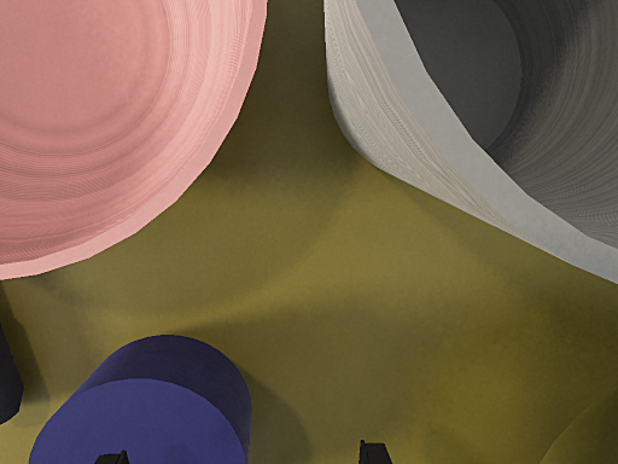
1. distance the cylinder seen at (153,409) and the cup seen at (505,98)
13.2 centimetres
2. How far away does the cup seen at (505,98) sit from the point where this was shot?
12.8 centimetres
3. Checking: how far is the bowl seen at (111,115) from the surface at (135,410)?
7.9 centimetres
